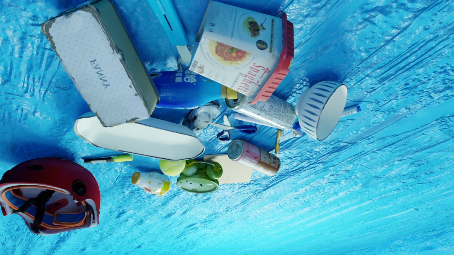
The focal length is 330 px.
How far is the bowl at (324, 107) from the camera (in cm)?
63.2
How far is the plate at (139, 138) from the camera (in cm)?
68.3
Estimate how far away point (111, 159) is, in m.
0.807
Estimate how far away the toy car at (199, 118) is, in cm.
67.4
